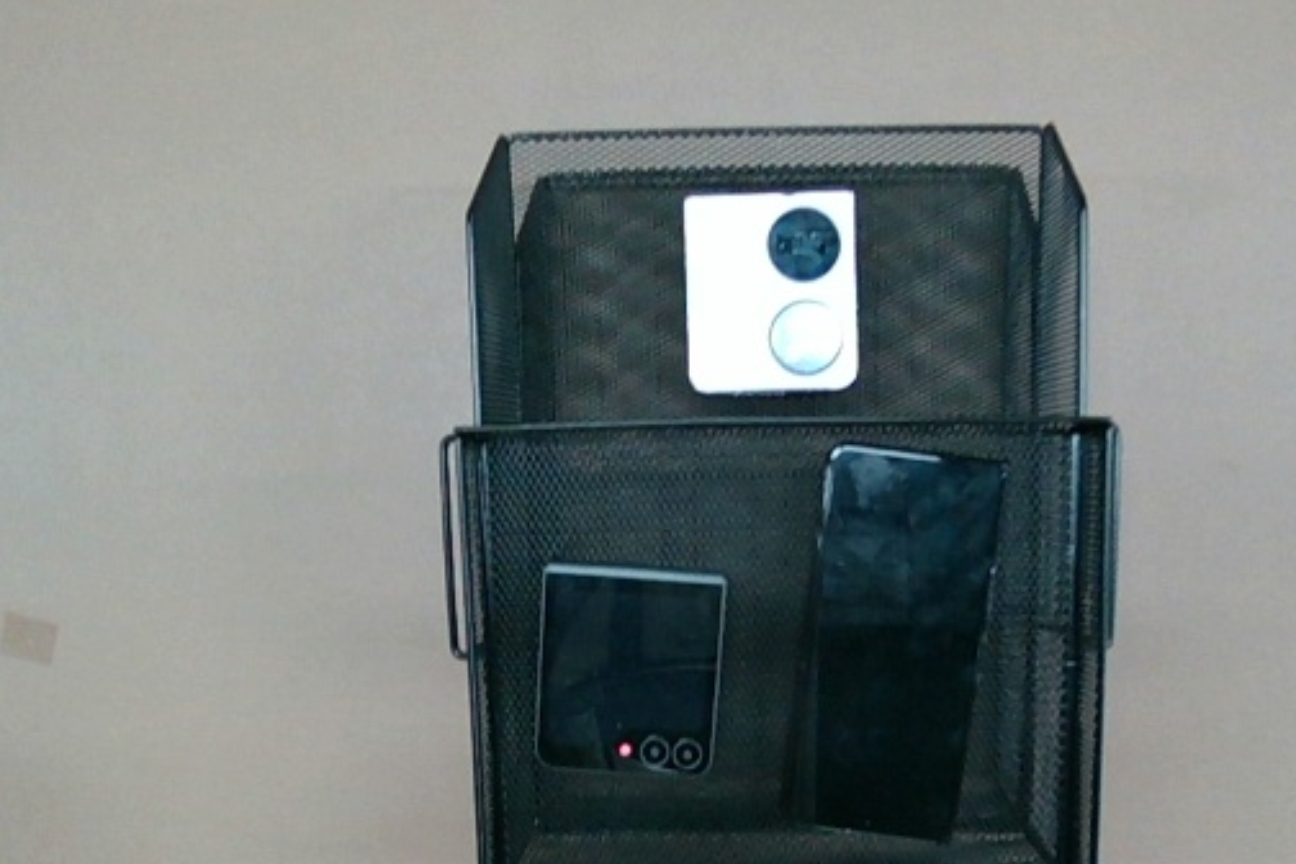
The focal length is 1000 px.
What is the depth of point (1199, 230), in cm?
50.7
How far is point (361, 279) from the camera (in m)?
0.520
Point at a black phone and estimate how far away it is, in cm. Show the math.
Location: (911, 520)
Edges: (871, 832), (917, 451)
Size in the image = √((917 − 871)² + (832 − 451)²) = 384 px
Physical size ≈ 16.3 cm
Distance = focal length × physical size ÷ size in the image = 1000 × 16.3 ÷ 384 = 42.4 cm
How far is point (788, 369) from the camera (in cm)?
43.9
